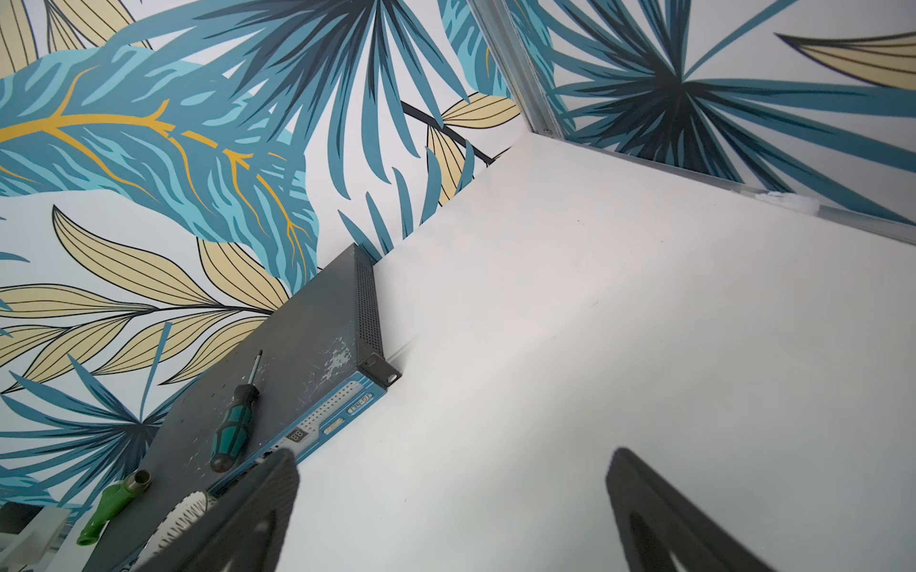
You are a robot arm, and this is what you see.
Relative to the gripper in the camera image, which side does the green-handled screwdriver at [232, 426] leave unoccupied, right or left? right
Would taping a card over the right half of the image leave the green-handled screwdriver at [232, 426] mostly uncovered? yes
